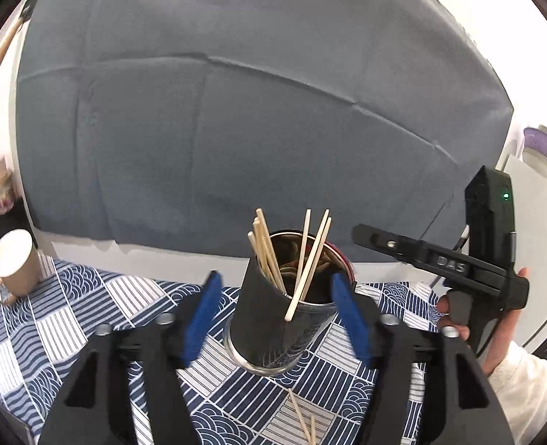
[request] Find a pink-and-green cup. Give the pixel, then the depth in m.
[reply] The camera can't see the pink-and-green cup from here.
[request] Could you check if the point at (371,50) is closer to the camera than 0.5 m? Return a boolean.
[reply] True
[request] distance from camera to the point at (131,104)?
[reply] 0.217 m
